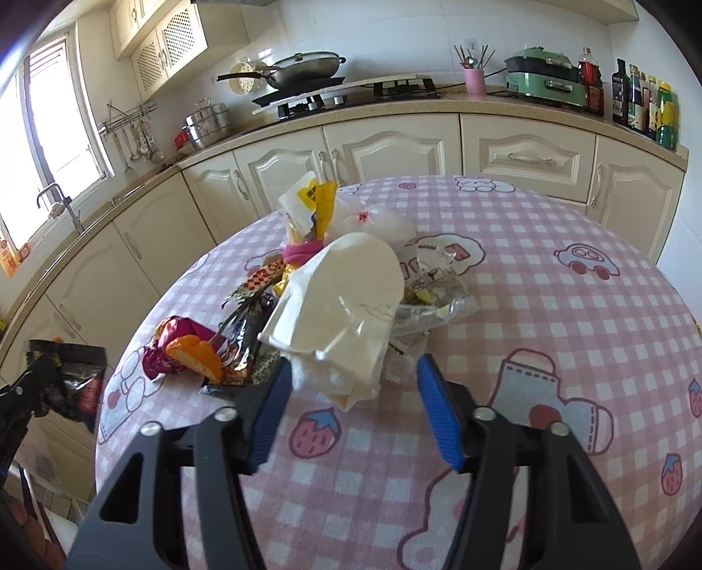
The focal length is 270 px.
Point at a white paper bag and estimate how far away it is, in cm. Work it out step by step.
Position in the image: (342, 316)
Endpoints: (284, 290), (390, 337)
Apparent span = √((390 - 284)² + (337 - 290)²) = 116 px
Physical span ≈ 5.8 cm
Distance = focal length × physical span / apparent span = 270 × 5.8 / 116 = 13.5 cm
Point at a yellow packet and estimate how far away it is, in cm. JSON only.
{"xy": [312, 206], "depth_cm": 17.5}
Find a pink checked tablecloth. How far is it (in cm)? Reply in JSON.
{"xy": [571, 307], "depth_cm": 14.3}
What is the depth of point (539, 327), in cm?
14.2
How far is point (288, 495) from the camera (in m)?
0.103
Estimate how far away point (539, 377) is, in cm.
12.0
